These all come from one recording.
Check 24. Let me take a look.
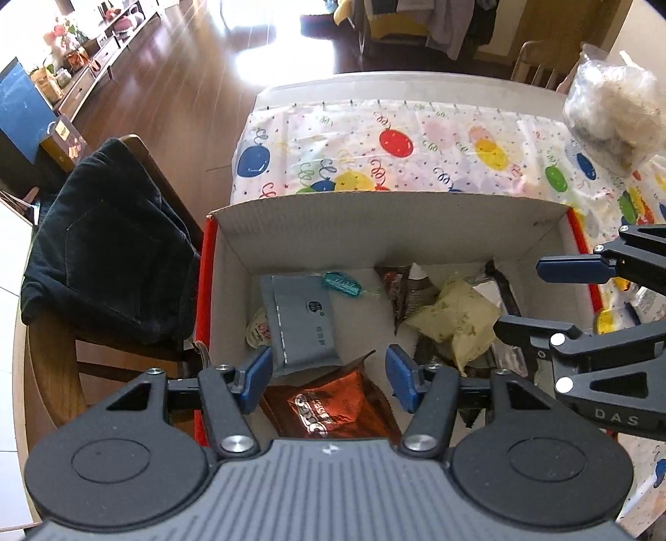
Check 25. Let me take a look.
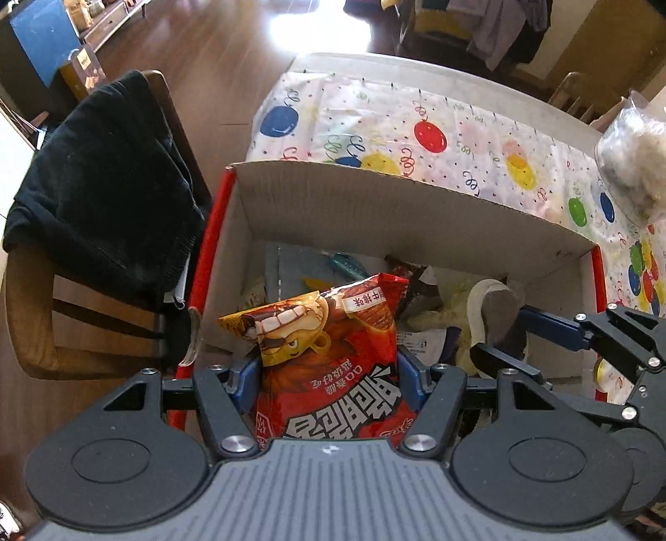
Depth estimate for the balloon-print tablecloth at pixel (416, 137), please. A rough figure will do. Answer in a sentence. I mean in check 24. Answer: The depth of the balloon-print tablecloth at pixel (416, 137) is 353 mm.
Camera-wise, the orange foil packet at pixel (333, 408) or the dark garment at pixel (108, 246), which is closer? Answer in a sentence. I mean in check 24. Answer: Of the dark garment at pixel (108, 246) and the orange foil packet at pixel (333, 408), the one nearer the lens is the orange foil packet.
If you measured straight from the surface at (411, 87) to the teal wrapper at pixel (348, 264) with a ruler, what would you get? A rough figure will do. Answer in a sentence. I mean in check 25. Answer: The actual distance between the surface at (411, 87) and the teal wrapper at pixel (348, 264) is close to 277 mm.
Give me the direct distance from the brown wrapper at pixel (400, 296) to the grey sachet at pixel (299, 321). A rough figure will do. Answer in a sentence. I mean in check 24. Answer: Measured point to point, the brown wrapper at pixel (400, 296) and the grey sachet at pixel (299, 321) are 83 mm apart.
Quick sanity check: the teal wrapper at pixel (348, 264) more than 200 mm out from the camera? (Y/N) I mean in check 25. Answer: Y
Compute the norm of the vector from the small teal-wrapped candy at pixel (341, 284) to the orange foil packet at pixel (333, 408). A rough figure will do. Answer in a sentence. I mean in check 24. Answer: A straight line from the small teal-wrapped candy at pixel (341, 284) to the orange foil packet at pixel (333, 408) would be 109 mm long.
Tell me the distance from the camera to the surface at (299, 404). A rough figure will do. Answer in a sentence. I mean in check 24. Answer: Relative to the camera, the surface at (299, 404) sits at a depth of 208 mm.
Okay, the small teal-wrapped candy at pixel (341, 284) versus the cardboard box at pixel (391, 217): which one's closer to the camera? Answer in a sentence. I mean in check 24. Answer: Between the cardboard box at pixel (391, 217) and the small teal-wrapped candy at pixel (341, 284), the nearer to the camera turns out to be the cardboard box.
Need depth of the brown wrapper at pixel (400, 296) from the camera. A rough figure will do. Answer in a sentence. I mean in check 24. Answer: Seen from the camera, the brown wrapper at pixel (400, 296) lies at a depth of 242 mm.
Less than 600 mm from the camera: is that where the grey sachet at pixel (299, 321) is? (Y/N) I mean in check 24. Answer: Y
